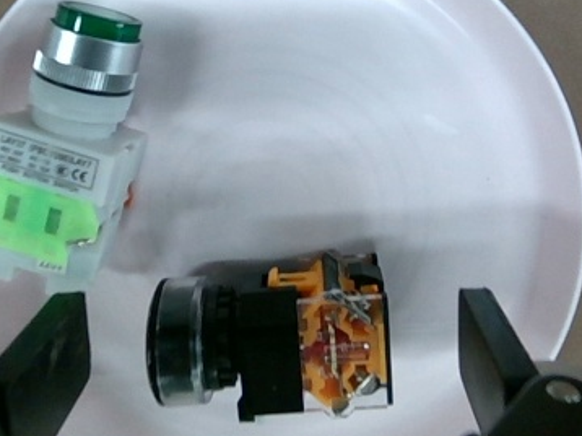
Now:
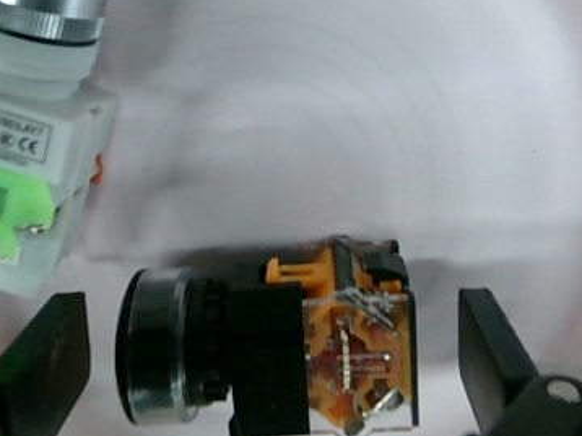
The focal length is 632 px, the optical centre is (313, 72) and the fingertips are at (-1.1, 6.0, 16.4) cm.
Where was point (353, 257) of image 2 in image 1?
[339, 267]
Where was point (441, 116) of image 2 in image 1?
[409, 146]
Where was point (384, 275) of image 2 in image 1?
[364, 280]
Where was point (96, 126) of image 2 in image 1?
[130, 159]
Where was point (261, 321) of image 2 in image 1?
[263, 318]
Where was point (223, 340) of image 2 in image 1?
[233, 334]
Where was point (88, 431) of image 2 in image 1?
[123, 414]
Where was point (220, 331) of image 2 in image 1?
[230, 326]
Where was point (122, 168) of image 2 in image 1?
[149, 194]
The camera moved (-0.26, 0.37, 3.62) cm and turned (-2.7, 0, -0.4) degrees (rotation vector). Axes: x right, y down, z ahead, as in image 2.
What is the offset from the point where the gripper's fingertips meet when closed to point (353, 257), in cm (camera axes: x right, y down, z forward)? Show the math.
In image 1: (339, 267)
Lens distortion: small
With the camera's turn undone = (339, 267) rotated by (2.7, 0, 0.4) degrees = (337, 235)
Shift in y = 235 − 257 = -22 px
Pixels from centre = 235 − 72 = 163 px
Depth = (focal length × move down − pixels from centre × move ahead) / shift = (632 × 0.37 − 163 × 3.62) / (-22) = (233.84 − 590.06) / (-22) = -356.22 / (-22) = 16.2 cm
Right of the camera = (x − centre x) × depth / focal length = (353 − 313) × 16.2 / 632 = 1.0 cm
Down from the camera = (y − centre y) × depth / focal length = (257 − 72) × 16.2 / 632 = 4.7 cm
From the fingertips = (right, down, depth) − fingertips = (1.0, 4.7, 16.2) − (-1.1, 6.0, 16.4) = (2.1, -1.3, -0.2) cm
Between the fingers? maybe
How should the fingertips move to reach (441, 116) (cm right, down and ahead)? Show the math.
In image 1: (409, 146)
Lens distortion: small
With the camera's turn undone = (409, 146) rotated by (2.7, 0, 0.4) degrees = (408, 117)
Shift in x = 408 − 441 = -33 px
Pixels from centre = 408 − 313 = 95 px
Depth = (focal length × move right − pixels from centre × move ahead) / shift = (632 × (-0.26) − 95 × 3.62) / (-33) = (-164.32 − 343.9) / (-33) = -508.22 / (-33) = 15.4 cm
Right of the camera = (x − centre x) × depth / focal length = (441 − 313) × 15.4 / 632 = 3.1 cm
Down from the camera = (y − centre y) × depth / focal length = (116 − 72) × 15.4 / 632 = 1.1 cm
From the fingertips = (right, down, depth) − fingertips = (3.1, 1.1, 15.4) − (-1.1, 6.0, 16.4) = (4.2, -4.9, -1.0) cm
Between the fingers? no
